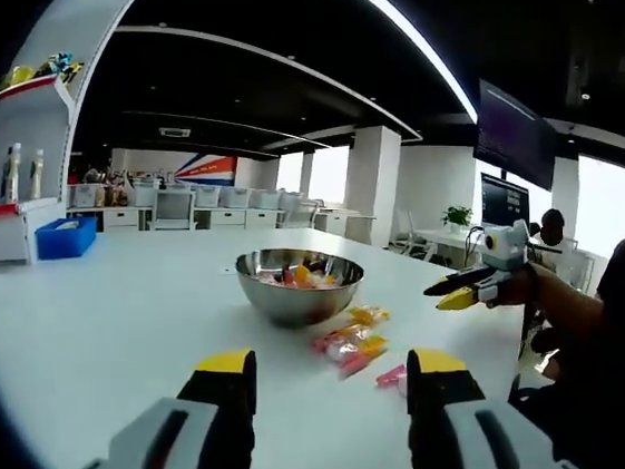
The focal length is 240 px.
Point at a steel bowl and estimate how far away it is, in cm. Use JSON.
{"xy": [299, 303], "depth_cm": 27.7}
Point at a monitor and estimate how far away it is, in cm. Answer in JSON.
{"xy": [514, 136], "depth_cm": 70.9}
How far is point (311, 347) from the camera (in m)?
0.29
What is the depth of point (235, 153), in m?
6.20
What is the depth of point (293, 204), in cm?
279.4
